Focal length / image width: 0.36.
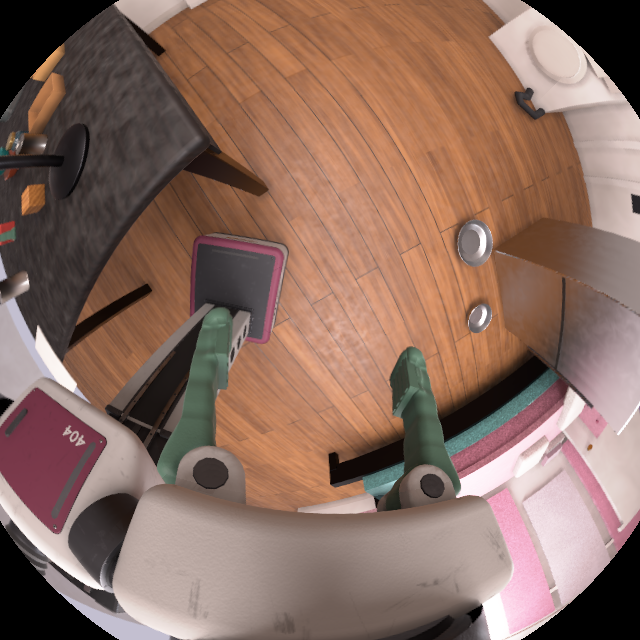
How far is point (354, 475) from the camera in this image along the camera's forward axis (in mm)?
1430

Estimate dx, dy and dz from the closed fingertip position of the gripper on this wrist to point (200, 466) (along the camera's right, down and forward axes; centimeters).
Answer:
(-2.8, 2.0, -9.1)

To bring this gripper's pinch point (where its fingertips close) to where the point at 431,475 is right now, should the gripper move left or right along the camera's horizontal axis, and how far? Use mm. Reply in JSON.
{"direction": "right", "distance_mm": 37}

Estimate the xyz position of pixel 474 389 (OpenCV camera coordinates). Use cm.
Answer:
(125.5, 56.5, 149.7)

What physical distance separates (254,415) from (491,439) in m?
1.686

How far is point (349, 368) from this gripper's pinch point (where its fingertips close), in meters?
1.244

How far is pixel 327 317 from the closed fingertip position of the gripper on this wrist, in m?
1.057

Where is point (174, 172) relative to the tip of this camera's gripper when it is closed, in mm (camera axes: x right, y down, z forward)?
(-234, -256, 127)

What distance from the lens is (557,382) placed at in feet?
3.181

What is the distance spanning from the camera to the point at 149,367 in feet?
1.515

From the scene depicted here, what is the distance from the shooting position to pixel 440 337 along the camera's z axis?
1269mm

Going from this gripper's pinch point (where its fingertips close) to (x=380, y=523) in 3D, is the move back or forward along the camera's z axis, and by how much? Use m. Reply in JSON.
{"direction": "back", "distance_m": 0.103}

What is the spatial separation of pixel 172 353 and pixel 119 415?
24.7 cm

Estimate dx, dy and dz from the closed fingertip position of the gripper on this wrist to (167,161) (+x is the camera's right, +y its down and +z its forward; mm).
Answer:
(-235, -263, 101)

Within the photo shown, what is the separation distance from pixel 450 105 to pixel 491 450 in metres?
2.079

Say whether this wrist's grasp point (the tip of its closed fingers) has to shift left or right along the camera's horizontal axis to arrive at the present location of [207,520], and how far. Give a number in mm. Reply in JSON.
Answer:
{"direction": "left", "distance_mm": 18}

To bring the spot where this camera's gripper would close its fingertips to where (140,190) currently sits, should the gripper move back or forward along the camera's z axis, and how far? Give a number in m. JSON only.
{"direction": "forward", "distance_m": 0.114}

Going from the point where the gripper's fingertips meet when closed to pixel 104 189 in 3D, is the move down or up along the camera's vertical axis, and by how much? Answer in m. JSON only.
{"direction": "up", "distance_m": 0.258}

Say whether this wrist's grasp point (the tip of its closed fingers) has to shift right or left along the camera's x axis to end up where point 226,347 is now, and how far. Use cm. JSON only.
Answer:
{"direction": "left", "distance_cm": 4.0}

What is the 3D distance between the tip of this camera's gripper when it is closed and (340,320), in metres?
1.071
